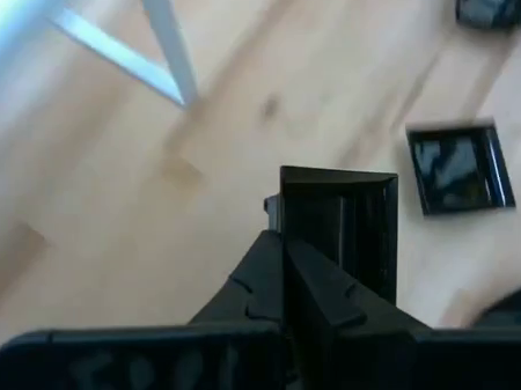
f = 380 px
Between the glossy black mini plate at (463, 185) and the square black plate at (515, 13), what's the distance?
approx. 14.5 cm
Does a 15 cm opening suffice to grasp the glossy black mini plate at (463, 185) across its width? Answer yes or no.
yes
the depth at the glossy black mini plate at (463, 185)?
approx. 25.1 cm
